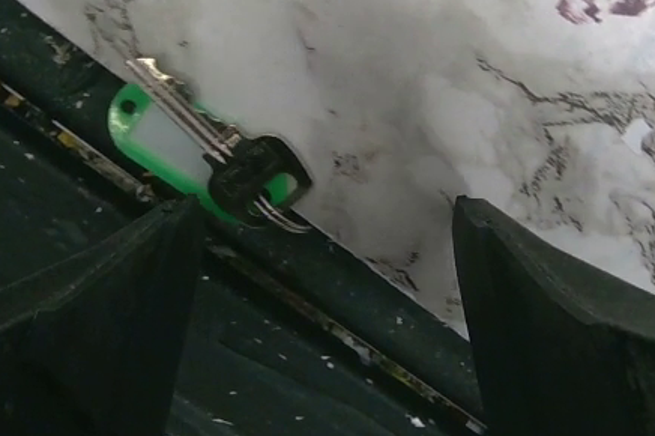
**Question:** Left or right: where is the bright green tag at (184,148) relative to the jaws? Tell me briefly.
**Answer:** Left for the bright green tag at (184,148).

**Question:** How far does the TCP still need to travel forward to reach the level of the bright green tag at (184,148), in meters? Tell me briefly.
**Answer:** Roughly 0.012 m ahead of the tips.

